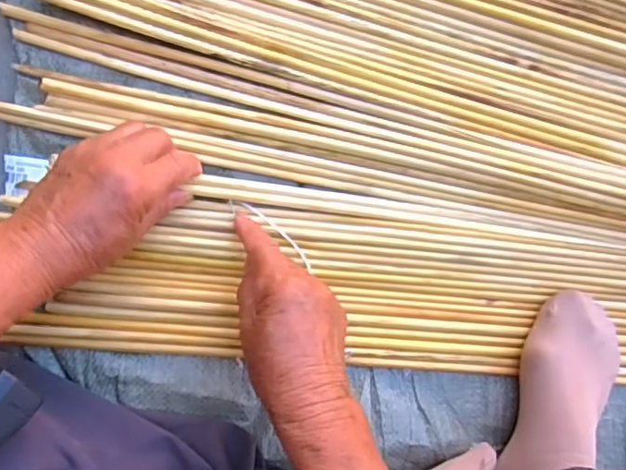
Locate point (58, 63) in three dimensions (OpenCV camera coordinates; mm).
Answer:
(-178, -119, 401)

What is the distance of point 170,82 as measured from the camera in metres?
0.407

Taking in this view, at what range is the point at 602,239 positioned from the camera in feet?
1.536

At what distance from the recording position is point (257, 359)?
1.109 ft

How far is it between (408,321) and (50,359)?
0.260 metres

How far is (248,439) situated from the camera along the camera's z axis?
0.401m

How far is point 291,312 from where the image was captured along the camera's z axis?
1.117 feet

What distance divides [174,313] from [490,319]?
241mm

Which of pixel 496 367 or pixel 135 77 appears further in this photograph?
pixel 496 367

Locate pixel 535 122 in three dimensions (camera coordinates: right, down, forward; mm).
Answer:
(162, -82, 447)

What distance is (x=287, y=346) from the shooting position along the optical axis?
33.7cm

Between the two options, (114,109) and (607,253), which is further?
(607,253)

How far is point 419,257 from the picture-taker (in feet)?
1.464

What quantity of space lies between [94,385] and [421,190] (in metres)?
0.273

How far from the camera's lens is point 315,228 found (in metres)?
0.424

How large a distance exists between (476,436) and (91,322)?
0.301 meters

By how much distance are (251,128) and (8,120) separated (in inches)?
6.43

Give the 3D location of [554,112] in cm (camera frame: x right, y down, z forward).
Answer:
(17.8, -9.1, 45.2)

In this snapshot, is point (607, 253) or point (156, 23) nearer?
point (156, 23)

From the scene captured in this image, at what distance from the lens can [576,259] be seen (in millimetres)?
467

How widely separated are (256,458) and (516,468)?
18.8 cm
